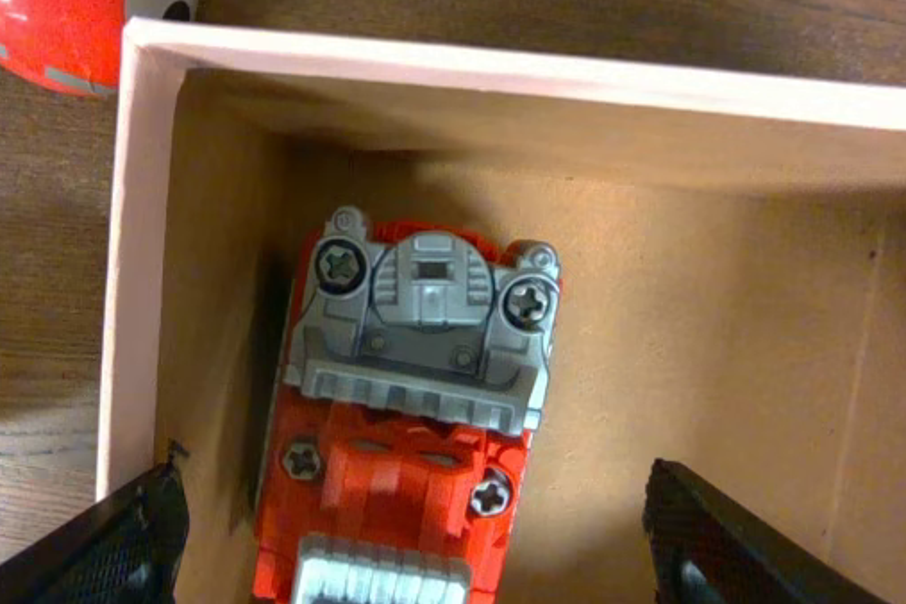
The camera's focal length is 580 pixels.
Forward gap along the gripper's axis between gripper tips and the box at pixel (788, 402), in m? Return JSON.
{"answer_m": 0.080}
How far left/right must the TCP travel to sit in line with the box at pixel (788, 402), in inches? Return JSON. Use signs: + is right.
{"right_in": 4.8}
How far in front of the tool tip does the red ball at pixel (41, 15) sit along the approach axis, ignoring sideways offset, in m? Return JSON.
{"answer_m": 0.074}
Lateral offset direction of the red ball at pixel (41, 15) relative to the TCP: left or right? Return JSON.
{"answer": "left"}
